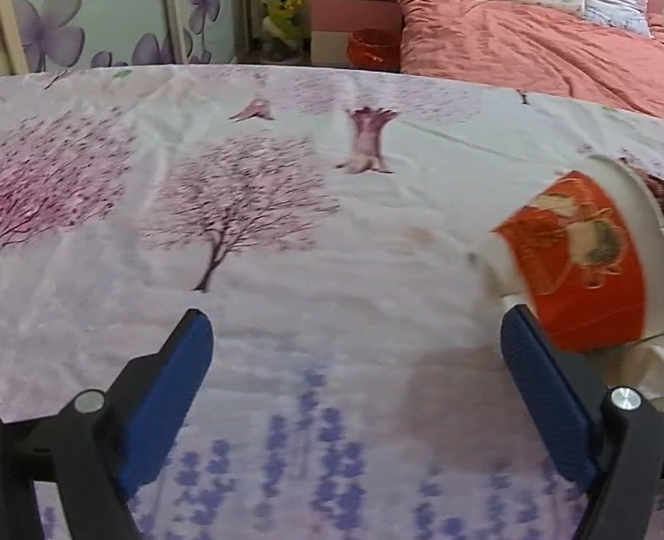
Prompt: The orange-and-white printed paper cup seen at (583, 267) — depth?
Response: ~148 millimetres

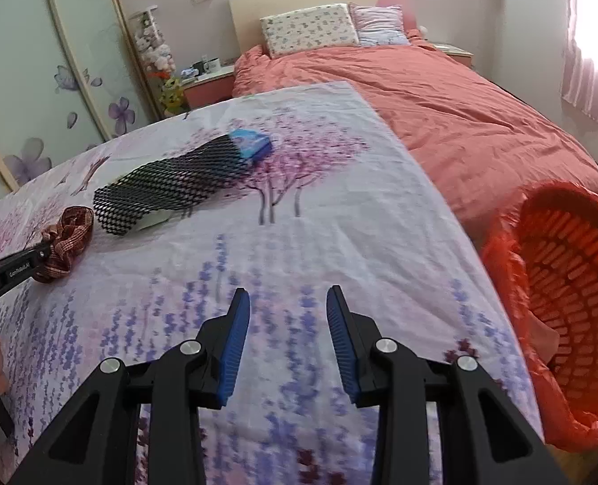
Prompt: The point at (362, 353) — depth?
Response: ~78 millimetres

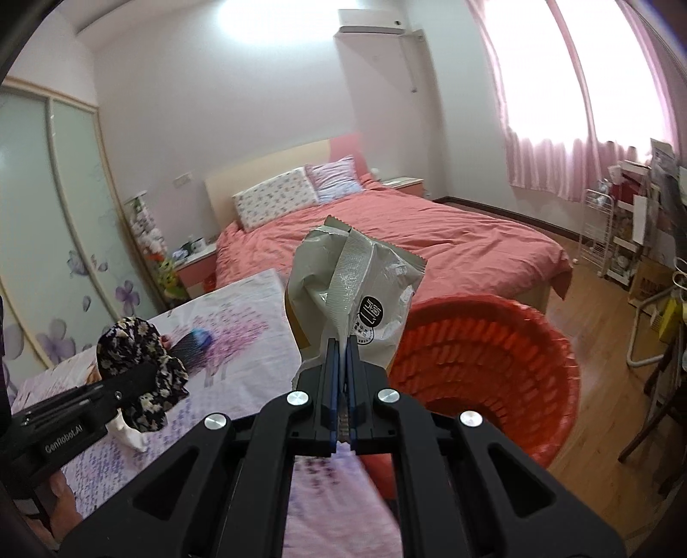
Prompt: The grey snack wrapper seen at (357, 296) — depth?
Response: ~129 millimetres

